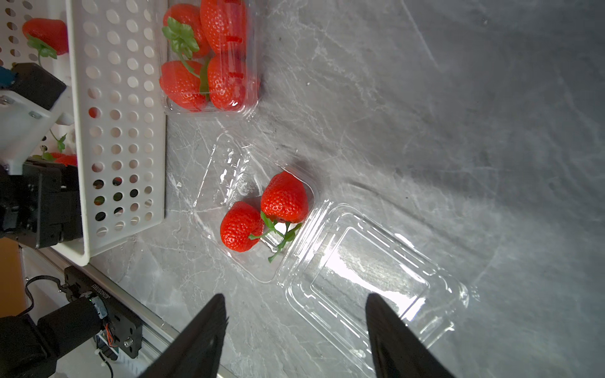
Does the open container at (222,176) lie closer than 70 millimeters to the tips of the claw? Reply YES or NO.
NO
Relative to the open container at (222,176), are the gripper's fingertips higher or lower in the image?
lower
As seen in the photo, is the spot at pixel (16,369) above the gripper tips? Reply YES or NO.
NO
